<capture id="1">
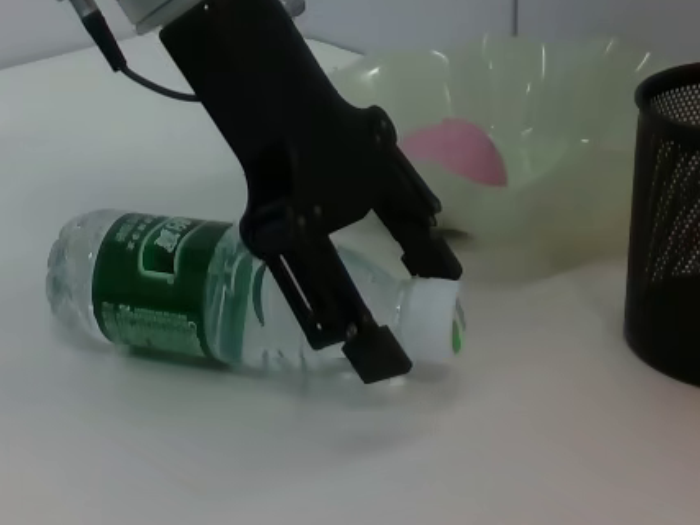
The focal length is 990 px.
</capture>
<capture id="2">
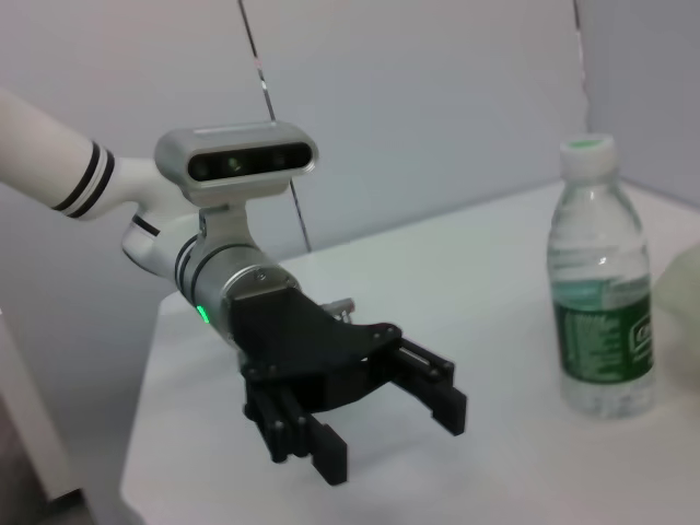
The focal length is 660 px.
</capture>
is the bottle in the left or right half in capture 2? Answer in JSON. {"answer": "right"}
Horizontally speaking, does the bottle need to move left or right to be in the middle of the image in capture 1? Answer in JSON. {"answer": "right"}
